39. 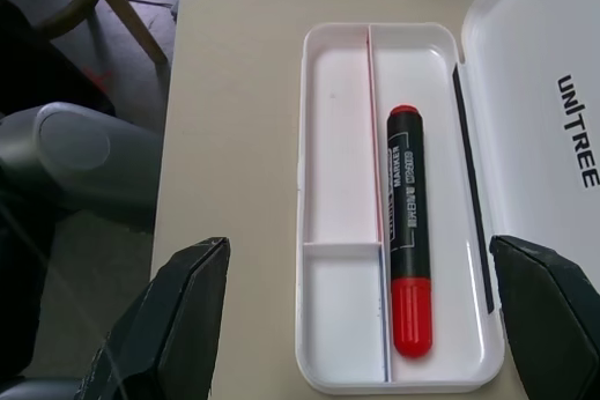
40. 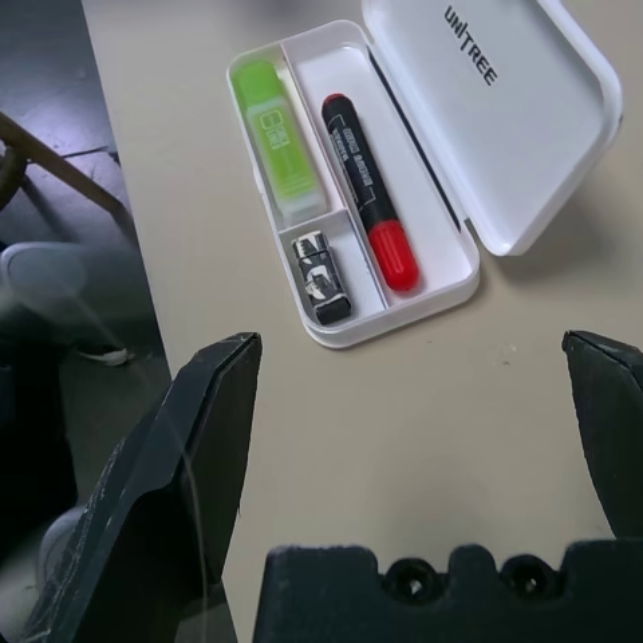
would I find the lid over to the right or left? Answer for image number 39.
Right

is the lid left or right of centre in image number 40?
Right

